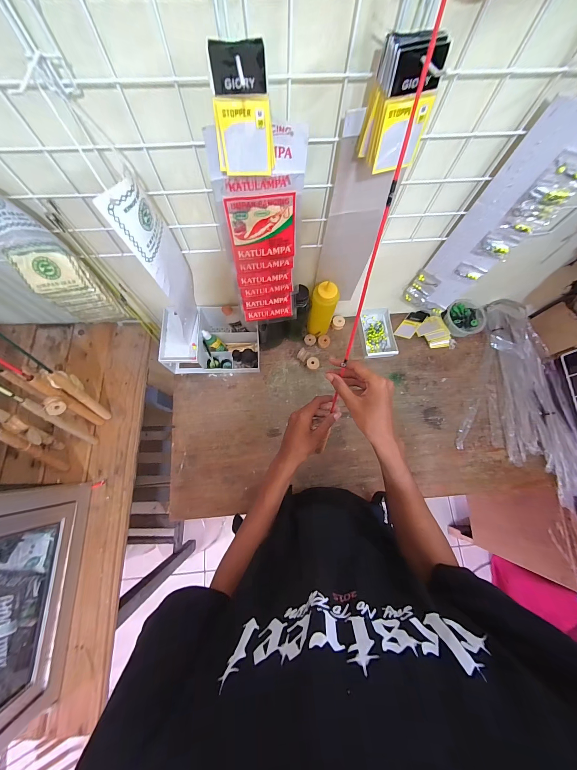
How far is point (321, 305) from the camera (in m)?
0.661
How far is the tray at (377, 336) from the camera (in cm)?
76.7
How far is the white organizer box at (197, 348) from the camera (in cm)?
71.0
